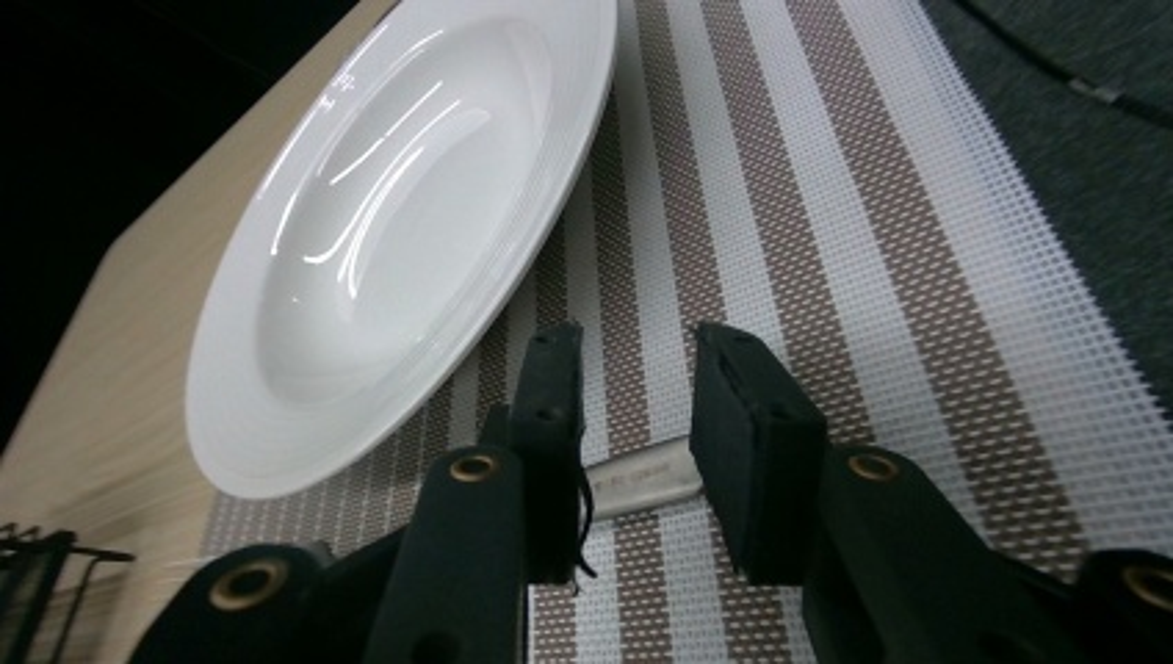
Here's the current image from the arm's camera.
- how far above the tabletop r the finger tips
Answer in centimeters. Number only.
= 3
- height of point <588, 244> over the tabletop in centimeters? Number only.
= 0
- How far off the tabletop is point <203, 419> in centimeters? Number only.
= 4
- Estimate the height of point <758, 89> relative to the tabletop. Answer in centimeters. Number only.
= 0
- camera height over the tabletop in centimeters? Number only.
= 11
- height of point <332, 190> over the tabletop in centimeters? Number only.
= 2
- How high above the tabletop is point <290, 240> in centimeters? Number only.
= 3
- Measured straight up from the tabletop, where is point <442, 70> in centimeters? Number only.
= 2
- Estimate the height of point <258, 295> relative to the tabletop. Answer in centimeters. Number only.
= 3
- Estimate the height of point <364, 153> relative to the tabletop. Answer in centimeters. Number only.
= 2
